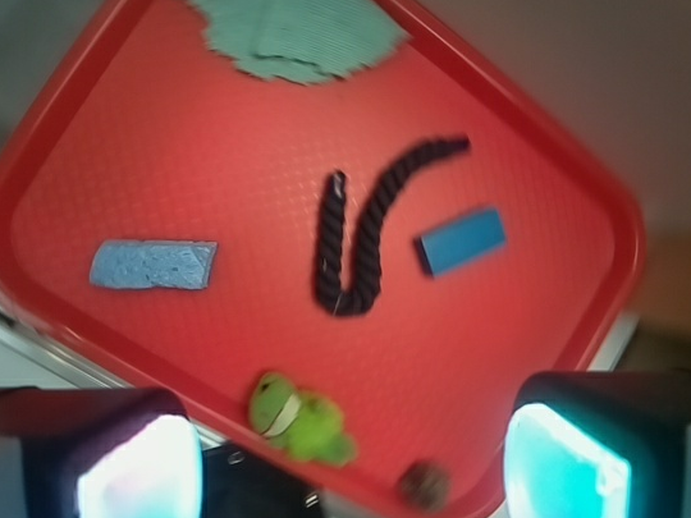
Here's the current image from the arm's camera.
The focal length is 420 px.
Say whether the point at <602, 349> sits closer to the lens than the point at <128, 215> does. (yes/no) No
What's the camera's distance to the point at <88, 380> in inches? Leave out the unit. 10.2
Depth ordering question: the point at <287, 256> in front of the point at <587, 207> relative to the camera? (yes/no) Yes
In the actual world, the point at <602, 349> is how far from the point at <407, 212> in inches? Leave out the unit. 8.1
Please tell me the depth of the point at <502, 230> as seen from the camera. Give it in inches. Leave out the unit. 12.0
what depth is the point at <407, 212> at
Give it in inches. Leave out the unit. 11.7
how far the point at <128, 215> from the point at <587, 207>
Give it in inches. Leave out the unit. 13.2
